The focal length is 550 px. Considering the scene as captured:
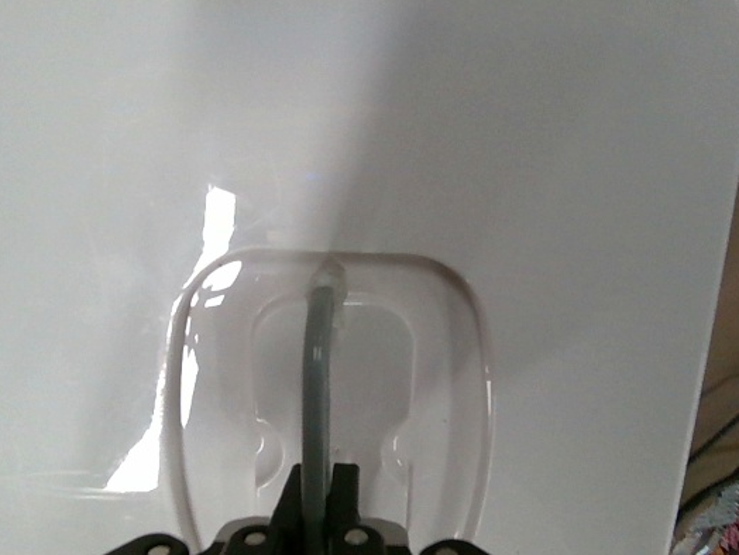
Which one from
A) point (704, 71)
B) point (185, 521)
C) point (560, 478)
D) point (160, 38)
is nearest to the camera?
point (160, 38)

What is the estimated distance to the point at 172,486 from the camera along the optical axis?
0.226 meters

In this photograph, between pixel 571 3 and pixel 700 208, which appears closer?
pixel 571 3

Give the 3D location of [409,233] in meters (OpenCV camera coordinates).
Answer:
(0.014, -0.016, 0.201)

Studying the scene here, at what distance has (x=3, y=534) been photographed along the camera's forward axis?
225mm

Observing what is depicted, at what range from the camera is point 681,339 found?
0.230 metres

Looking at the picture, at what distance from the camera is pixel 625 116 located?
193mm

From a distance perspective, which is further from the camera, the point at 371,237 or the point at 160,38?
the point at 371,237

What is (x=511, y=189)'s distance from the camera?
198mm

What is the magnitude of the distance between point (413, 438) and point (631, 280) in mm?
108

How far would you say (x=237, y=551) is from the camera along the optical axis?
110mm

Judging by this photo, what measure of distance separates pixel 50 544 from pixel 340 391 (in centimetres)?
14.6

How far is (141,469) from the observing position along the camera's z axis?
22.5 cm

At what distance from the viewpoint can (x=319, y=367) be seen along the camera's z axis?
0.157 metres

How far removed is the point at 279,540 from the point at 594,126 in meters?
0.166

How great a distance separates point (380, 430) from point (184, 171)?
12.4 cm

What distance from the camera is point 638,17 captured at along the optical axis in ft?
0.594

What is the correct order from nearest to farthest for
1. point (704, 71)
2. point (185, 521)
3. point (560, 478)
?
point (704, 71)
point (185, 521)
point (560, 478)

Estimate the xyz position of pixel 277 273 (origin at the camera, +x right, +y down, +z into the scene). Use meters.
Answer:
(-0.034, -0.001, 0.200)

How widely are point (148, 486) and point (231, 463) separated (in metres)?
0.041

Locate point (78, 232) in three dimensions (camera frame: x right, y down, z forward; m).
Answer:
(-0.103, -0.016, 0.189)

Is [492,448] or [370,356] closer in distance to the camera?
[370,356]

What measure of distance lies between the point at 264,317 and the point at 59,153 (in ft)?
0.287
